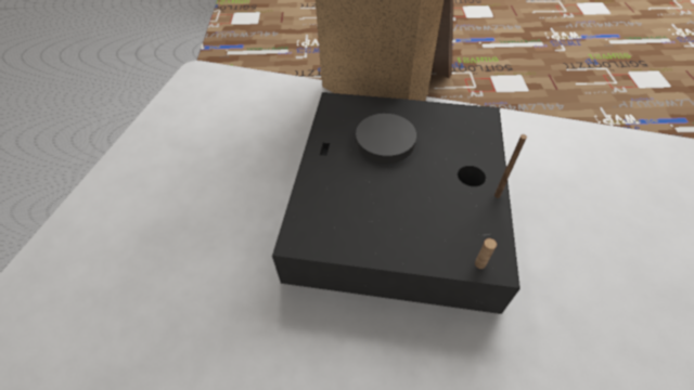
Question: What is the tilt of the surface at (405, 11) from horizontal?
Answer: 90 degrees

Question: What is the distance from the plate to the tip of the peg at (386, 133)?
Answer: 1.0 cm

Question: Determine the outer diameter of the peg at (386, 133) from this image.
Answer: 5.3 cm

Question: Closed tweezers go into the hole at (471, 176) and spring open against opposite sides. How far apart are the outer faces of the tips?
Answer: 2.3 cm

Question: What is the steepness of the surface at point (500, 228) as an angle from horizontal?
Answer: 0 degrees

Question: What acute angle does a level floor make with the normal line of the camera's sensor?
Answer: 52 degrees

